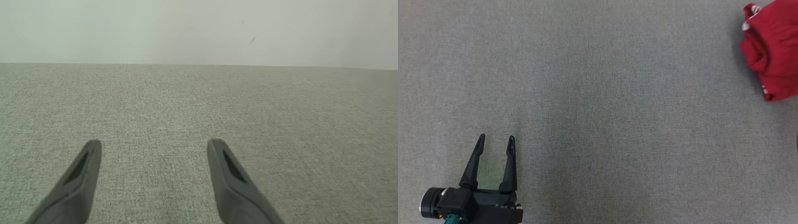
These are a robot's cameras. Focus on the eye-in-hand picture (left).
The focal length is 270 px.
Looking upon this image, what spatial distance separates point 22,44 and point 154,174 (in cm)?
42.7

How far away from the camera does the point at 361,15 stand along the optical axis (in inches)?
24.12

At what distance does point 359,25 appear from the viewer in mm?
622

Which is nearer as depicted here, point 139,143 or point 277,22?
point 139,143

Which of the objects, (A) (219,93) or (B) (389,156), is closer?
(B) (389,156)

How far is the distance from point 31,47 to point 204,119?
1.290 feet

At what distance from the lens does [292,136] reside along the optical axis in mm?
234

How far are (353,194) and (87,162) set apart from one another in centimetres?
17.5

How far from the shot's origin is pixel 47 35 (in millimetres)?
448

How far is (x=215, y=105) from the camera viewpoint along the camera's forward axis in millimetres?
262

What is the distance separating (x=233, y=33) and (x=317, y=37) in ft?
0.602

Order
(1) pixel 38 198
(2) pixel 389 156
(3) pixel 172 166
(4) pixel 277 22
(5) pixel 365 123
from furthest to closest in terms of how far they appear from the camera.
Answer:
(4) pixel 277 22, (5) pixel 365 123, (2) pixel 389 156, (3) pixel 172 166, (1) pixel 38 198

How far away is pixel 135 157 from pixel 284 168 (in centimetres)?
10.5

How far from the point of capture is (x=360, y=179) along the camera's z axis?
0.201 metres

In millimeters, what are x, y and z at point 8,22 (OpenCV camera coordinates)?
(-326, -158, 418)

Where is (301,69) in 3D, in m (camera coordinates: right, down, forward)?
(0.144, -0.060, 0.420)

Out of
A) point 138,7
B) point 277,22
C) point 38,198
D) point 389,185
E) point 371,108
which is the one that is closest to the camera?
point 38,198

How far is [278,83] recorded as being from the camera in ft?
1.112

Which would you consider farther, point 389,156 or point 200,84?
point 200,84

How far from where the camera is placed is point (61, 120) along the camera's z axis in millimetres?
202

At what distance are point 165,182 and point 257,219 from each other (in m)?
0.100

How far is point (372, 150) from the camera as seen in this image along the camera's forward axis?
23.6cm

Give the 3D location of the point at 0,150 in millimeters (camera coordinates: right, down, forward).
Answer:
(-139, 26, 161)
